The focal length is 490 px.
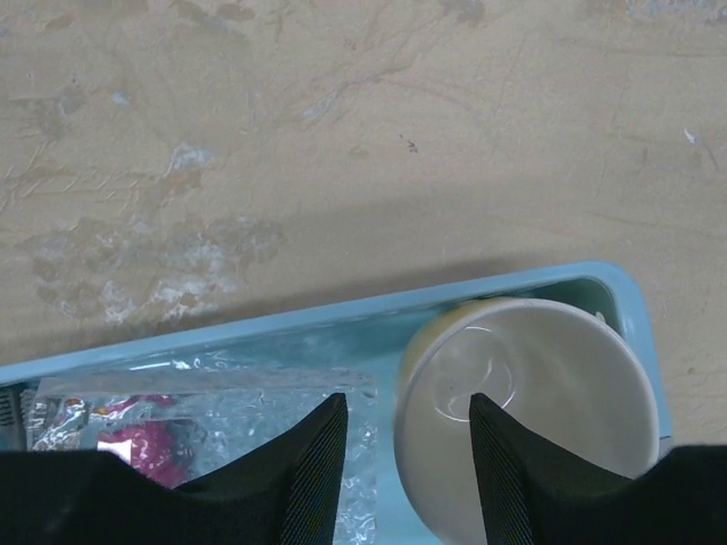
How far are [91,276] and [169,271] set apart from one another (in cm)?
3.9

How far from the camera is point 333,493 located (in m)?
0.120

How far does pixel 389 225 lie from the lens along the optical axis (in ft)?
0.828

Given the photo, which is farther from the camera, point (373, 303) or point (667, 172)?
point (667, 172)

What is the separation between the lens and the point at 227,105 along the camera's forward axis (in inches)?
10.30

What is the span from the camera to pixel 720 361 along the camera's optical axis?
235mm

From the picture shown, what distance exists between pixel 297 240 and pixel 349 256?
2.8 centimetres

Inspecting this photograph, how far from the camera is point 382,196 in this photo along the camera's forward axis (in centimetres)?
25.3

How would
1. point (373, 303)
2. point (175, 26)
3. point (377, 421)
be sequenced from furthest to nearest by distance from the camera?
point (175, 26) → point (377, 421) → point (373, 303)

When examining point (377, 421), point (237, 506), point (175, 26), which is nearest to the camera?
point (237, 506)

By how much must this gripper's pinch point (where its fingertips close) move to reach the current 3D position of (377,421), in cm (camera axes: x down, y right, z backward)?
(3.5, -0.6, -9.6)

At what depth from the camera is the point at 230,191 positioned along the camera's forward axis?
0.259 meters

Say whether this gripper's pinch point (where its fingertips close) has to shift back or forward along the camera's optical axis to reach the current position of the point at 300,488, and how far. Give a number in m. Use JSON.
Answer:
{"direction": "back", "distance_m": 0.058}

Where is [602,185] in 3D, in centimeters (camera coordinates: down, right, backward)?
(-4.5, 12.4, -24.4)

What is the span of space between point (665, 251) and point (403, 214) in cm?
13.7

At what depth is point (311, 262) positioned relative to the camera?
0.835 feet

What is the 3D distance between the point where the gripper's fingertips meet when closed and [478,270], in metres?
0.119

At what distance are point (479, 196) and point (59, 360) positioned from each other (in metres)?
0.190

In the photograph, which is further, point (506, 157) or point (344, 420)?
point (506, 157)

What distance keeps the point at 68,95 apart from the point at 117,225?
7.2 centimetres

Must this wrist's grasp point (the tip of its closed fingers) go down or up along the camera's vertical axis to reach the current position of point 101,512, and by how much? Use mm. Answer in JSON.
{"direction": "up", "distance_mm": 20}

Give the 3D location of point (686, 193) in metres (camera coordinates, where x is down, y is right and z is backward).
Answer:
(-0.042, 0.169, -0.241)

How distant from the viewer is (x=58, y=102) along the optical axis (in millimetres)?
268

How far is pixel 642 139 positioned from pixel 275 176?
0.630 ft

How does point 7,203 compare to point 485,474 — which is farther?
point 7,203

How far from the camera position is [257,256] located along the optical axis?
25.7cm

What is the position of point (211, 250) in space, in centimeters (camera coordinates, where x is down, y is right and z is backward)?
(-1.1, -7.6, -25.9)
